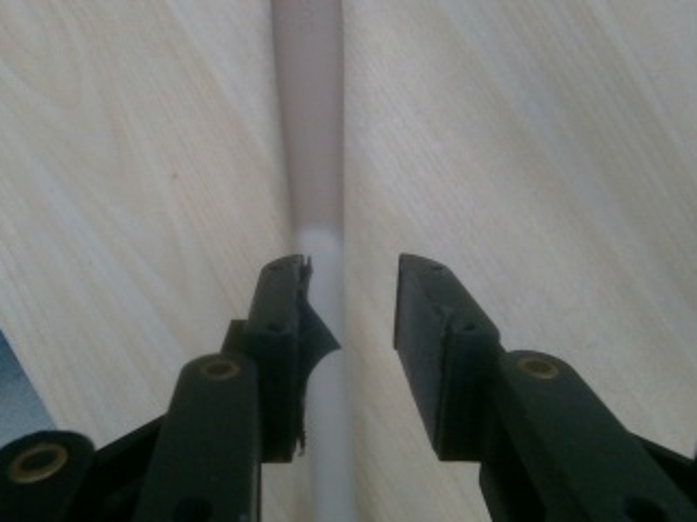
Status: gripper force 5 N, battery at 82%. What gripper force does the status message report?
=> The reported gripper force is 5 N.
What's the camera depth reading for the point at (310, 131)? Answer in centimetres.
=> Approximately 16.2 cm
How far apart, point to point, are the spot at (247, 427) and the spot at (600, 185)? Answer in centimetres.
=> Approximately 15.7 cm
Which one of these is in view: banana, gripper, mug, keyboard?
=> Gripper
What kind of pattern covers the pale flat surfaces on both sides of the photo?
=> Wood grain
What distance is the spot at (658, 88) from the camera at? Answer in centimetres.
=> Approximately 17.3 cm
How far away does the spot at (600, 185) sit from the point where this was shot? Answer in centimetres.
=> Approximately 17.0 cm
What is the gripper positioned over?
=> It is over pale, wood-look panels with a whitish strip running between them.
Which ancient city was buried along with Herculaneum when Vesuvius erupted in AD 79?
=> Pompeii
